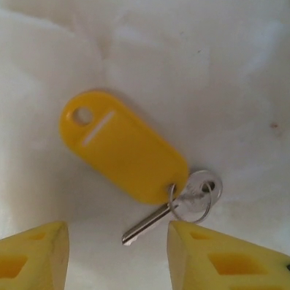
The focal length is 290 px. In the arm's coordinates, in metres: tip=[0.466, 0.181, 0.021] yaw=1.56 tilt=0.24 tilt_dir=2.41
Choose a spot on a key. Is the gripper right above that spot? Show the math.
Key: pixel (150, 223)
Spot straight below the gripper: (113, 217)
Error right in the picture ≈ 0.014 m
Error up in the picture ≈ -0.005 m
Picture right, in the arm's axes = (cos(yaw), sin(yaw)) = (cos(1.56), sin(1.56)) = (0.011, 1.000)
Picture up, in the arm's axes = (-sin(yaw), cos(yaw)) = (-1.000, 0.011)
Move = error right × picture right + error up × picture up = 0.014 × (0.011, 1.000) + (-0.005) × (-1.000, 0.011) = (0.005, 0.014) m
Target = tip + move = (0.466, 0.181) + (0.005, 0.014) = (0.471, 0.195) m
Length of the move = √(0.005² + 0.014²) = 0.015 m
Lined up (within 0.02 m)? 0.015 < 0.02, so yes
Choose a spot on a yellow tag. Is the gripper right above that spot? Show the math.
Yellow tag: pixel (123, 146)
Spot straight below the gripper: (113, 217)
Error right in the picture ≈ 0.003 m
Error up in the picture ≈ 0.028 m
Picture right, in the arm's axes = (cos(yaw), sin(yaw)) = (cos(1.56), sin(1.56)) = (0.011, 1.000)
Picture up, in the arm's axes = (-sin(yaw), cos(yaw)) = (-1.000, 0.011)
Move = error right × picture right + error up × picture up = 0.003 × (0.011, 1.000) + 0.028 × (-1.000, 0.011) = (-0.028, 0.003) m
Target = tip + move = (0.466, 0.181) + (-0.028, 0.003) = (0.438, 0.184) m
Length of the move = √((-0.028)² + 0.003²) = 0.028 m
Lined up (within 0.02 m)? 0.028 ≥ 0.02, so no
